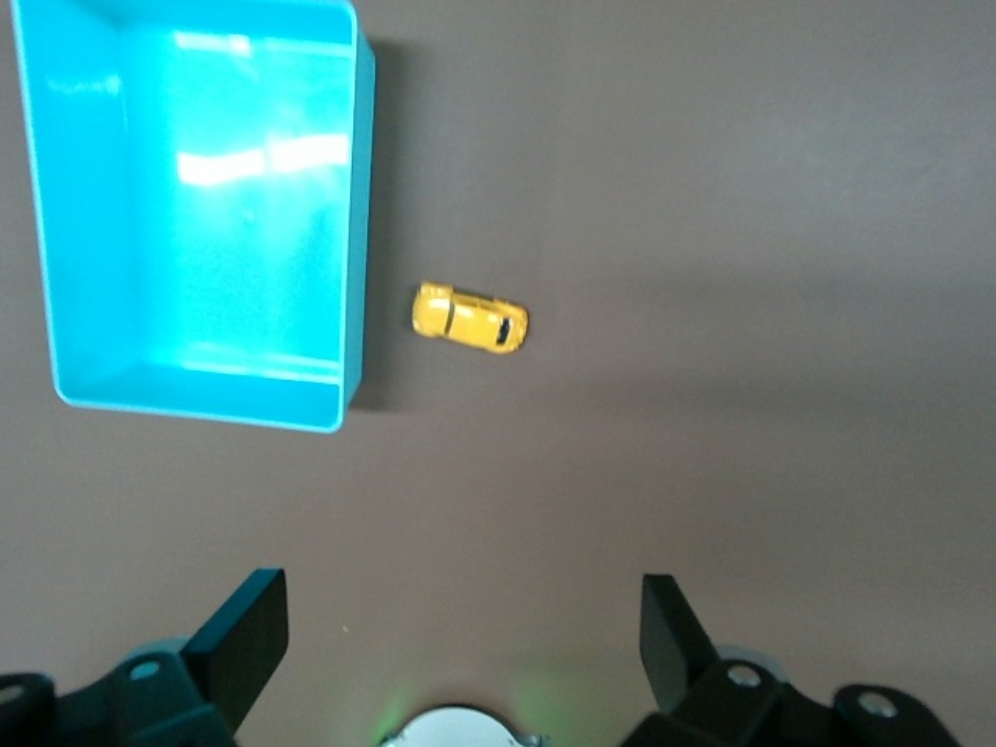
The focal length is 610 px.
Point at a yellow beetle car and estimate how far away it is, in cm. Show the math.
Pixel: (492, 326)
Edges: (412, 305), (524, 331)
Apparent size = sqrt((524 - 412)^2 + (331 - 305)^2) = 115 px
Actual size: about 10.4 cm
Depth = focal length * actual size / apparent size = 610 * 10.4 / 115 = 55.2 cm
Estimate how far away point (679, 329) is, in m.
0.568
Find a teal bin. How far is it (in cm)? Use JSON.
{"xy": [198, 128], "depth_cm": 52.6}
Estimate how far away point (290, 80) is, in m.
0.515
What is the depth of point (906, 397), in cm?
58.2
